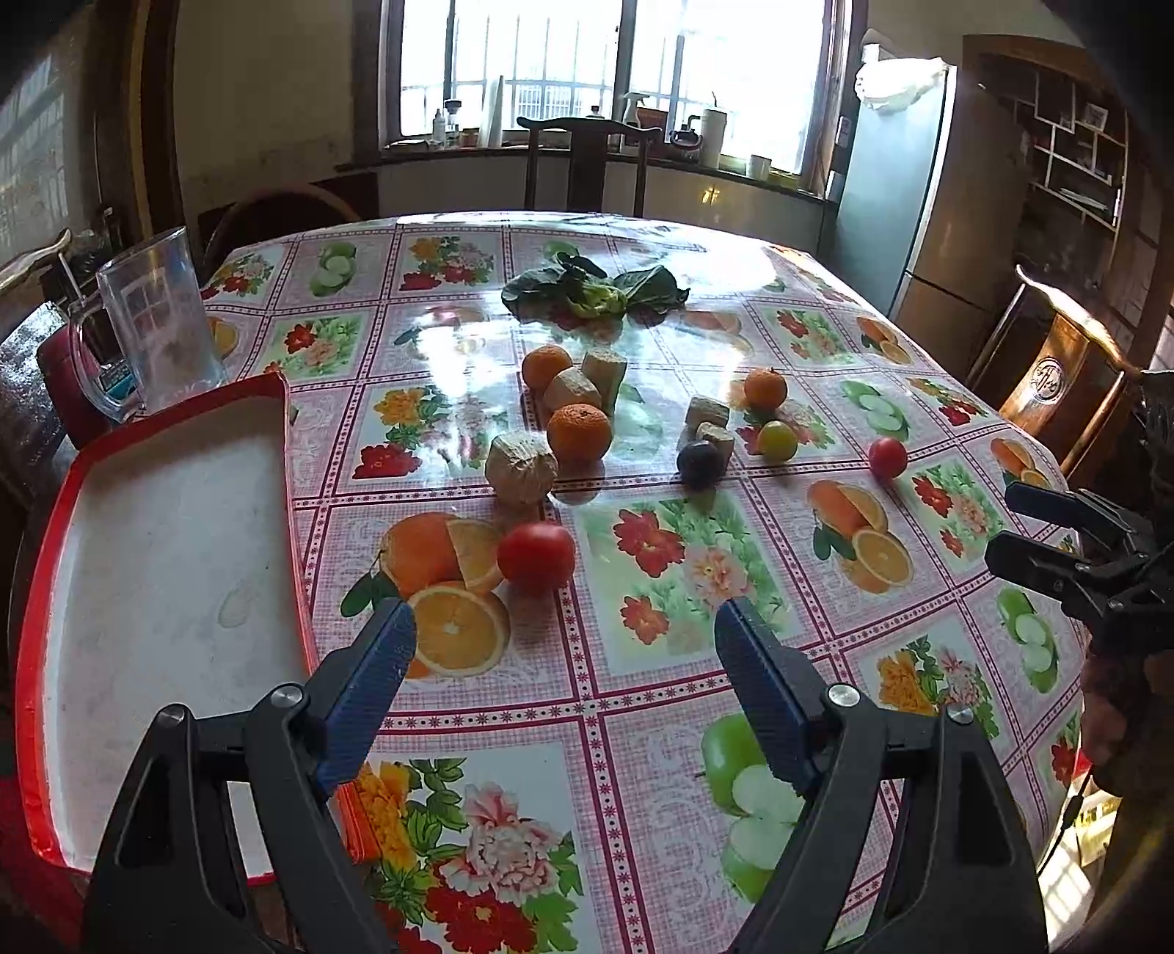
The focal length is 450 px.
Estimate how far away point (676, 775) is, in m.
0.145
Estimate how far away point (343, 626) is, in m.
0.181
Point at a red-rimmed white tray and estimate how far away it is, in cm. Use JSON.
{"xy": [213, 621], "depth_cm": 16.7}
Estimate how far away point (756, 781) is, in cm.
14.2
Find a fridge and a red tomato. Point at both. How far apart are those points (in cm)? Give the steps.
Fridge: at (899, 210), depth ≈ 100.8 cm
Red tomato: at (536, 555), depth ≈ 19.0 cm
Difference in the image plane ≈ 149.6 cm
Depth difference = 100.8 − 19.0 = 81.8 cm
Total distance = √(difference in the image plane² + depth difference²) = √(149.6² + 81.8²) = 170.5 cm
